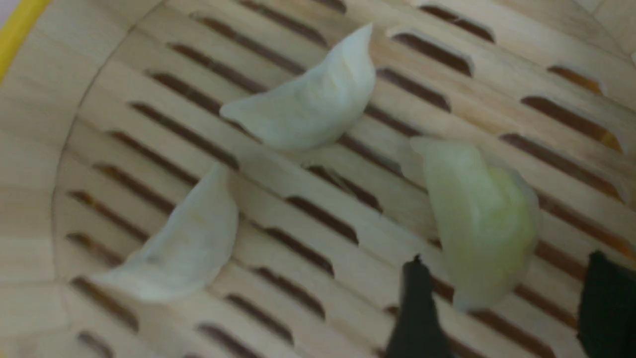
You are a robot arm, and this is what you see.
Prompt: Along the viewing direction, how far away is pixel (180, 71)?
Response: 18.3 centimeters

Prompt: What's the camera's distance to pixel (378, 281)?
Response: 15.8 centimeters

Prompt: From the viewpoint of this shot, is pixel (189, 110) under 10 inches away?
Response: Yep

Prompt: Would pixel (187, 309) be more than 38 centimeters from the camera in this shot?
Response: Nope

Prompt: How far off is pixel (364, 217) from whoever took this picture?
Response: 16.3 centimeters

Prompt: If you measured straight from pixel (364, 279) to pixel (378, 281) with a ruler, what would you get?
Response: 0.5 centimeters

